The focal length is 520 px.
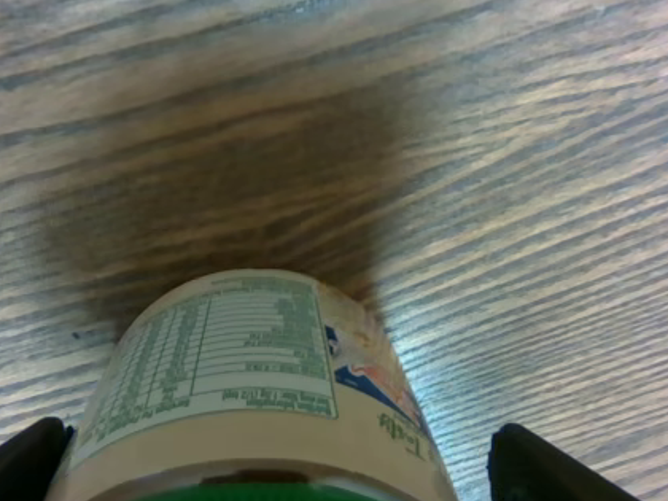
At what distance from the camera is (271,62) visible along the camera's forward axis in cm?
9.7

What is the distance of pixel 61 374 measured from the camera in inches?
4.53

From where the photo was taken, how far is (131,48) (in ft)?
0.305

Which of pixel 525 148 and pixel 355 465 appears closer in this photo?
pixel 355 465

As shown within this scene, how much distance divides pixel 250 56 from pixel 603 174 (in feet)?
0.257

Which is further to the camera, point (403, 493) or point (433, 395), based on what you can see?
point (433, 395)

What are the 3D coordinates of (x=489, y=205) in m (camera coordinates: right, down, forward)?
(0.033, -0.010, 0.114)

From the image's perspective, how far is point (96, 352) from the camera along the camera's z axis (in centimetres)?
11.4

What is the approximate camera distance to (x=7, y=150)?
96 mm

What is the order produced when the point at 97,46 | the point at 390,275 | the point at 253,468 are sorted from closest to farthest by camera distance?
the point at 253,468, the point at 97,46, the point at 390,275

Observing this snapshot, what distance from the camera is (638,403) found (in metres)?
0.140

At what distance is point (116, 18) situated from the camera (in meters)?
0.091

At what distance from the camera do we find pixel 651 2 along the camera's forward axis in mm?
103

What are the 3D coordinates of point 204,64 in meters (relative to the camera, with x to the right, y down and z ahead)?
(-0.024, -0.035, 0.096)

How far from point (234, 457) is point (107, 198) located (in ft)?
0.210

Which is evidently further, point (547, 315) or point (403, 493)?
point (547, 315)

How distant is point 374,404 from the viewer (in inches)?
3.08

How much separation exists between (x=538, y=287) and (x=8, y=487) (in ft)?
0.364

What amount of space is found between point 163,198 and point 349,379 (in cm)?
5.4

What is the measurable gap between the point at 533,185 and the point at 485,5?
0.124 ft

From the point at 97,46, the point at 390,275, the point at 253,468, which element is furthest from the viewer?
the point at 390,275

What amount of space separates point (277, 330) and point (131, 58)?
0.057 meters

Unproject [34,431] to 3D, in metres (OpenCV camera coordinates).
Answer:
(-0.050, 0.030, 0.081)
